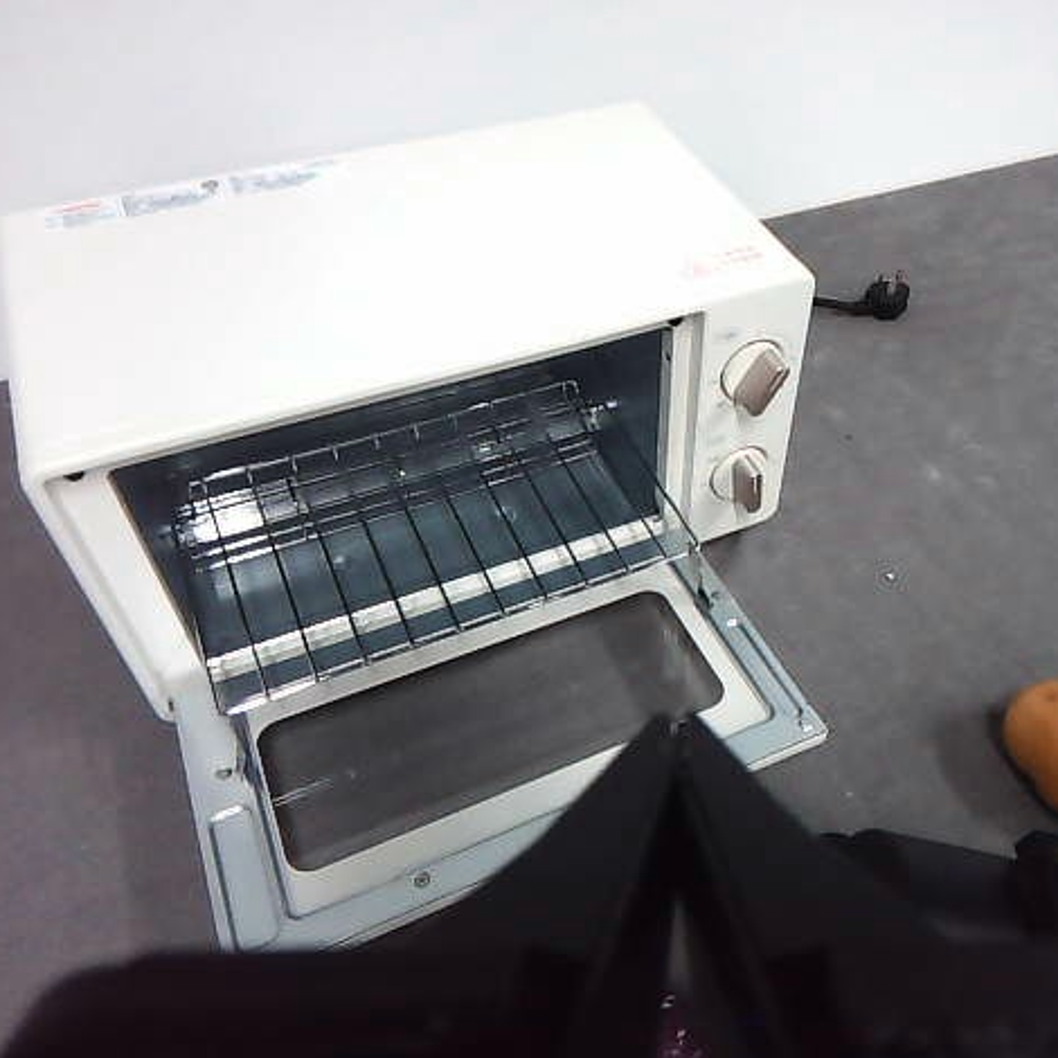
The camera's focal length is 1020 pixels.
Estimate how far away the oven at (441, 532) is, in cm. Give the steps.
Physical size ~ 36.4 cm
Endpoints: (85, 593), (784, 474)
Apparent size = sqrt((784 - 85)**2 + (593 - 474)**2) = 709 px
Distance from the camera = focal length * physical size / apparent size = 1020 * 36.4 / 709 = 52.4 cm
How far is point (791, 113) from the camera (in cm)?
88.3
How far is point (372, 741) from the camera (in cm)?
55.3
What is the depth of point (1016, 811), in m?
0.54
